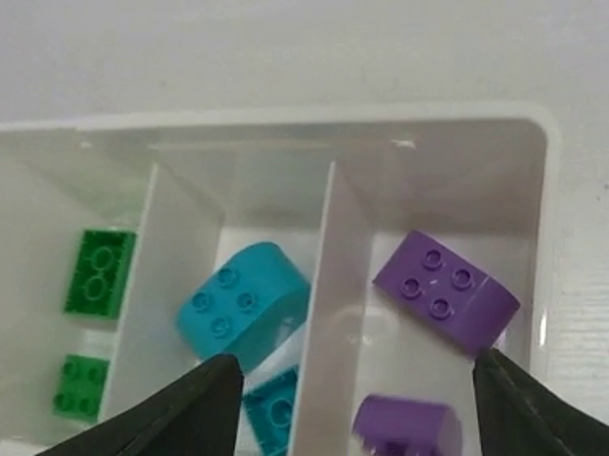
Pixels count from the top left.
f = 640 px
Q1. Looking through the back of a transparency of this image, is the green brick @ (104, 254) on the left or right of the purple brick @ (425, 277)?
A1. Right

Q2. If you cut out the green brick @ (104, 254) and the purple brick @ (425, 277) and pasted them in a row reversing their left-to-right order, which would be leftmost, the green brick @ (104, 254) or the purple brick @ (425, 277)?
A2. The purple brick

